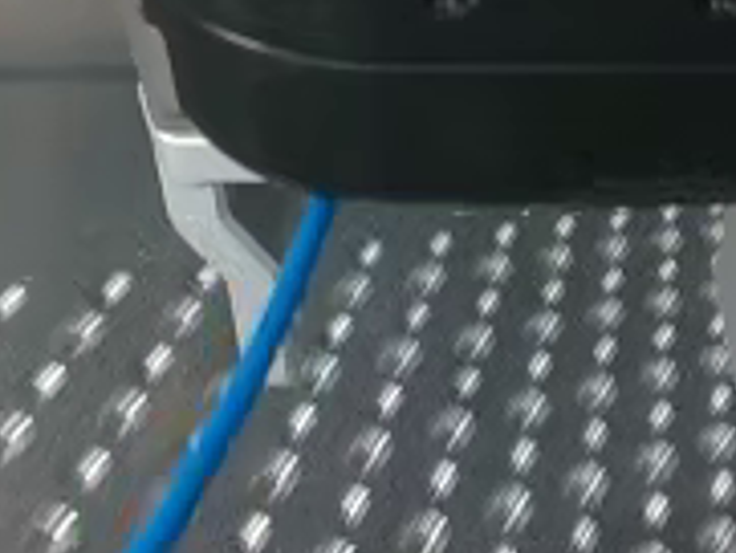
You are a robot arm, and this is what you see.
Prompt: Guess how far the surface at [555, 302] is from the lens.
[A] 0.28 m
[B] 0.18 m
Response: [A] 0.28 m

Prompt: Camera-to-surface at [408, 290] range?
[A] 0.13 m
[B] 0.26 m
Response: [B] 0.26 m

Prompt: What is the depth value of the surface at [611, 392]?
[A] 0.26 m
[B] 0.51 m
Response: [A] 0.26 m

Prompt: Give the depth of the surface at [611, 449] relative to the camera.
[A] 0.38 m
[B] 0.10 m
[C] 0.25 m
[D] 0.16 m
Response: [C] 0.25 m

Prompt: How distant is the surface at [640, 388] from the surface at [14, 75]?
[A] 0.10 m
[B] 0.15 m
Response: [B] 0.15 m

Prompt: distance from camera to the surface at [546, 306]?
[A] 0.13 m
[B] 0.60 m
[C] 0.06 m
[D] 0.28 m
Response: [D] 0.28 m

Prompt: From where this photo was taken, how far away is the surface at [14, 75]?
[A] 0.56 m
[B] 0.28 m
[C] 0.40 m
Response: [B] 0.28 m

